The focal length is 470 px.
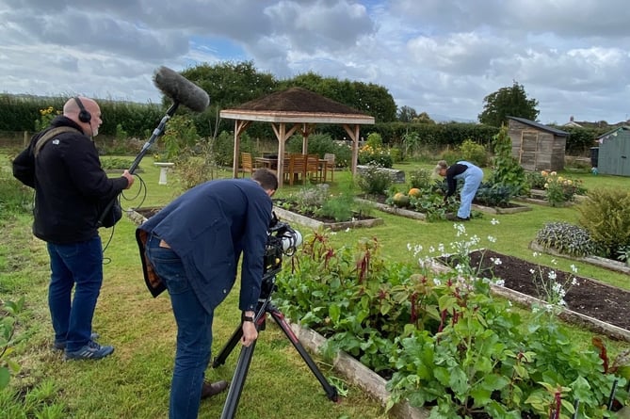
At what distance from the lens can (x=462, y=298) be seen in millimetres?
3107

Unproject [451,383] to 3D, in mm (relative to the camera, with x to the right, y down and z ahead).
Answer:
(748, 955, 2564)

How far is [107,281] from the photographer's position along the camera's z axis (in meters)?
5.20

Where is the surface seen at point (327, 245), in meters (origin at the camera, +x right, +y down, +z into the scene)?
(0.11, 0.33, 4.34)

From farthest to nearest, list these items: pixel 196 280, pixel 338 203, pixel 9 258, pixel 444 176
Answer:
pixel 444 176 > pixel 338 203 > pixel 9 258 > pixel 196 280

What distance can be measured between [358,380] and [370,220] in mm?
5580

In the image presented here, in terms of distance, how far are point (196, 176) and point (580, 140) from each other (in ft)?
79.7

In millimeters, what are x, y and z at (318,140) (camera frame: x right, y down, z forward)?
(146, -2662, 18125)

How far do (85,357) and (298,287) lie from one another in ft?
5.66

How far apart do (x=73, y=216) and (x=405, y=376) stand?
2.42 m

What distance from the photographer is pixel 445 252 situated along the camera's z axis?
22.8ft

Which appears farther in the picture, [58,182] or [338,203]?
[338,203]

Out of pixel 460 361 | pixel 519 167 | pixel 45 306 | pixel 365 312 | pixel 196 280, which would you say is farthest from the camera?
pixel 519 167

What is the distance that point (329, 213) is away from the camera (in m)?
8.61

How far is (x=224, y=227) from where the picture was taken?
2367 millimetres

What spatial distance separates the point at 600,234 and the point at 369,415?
571cm

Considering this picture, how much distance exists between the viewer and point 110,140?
77.2ft

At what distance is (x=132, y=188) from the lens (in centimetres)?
1187

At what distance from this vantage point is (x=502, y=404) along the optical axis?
106 inches

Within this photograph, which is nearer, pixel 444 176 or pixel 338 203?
pixel 338 203

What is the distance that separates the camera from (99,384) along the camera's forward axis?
317 cm

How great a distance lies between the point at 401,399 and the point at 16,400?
94.2 inches

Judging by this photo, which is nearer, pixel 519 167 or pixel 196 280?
pixel 196 280
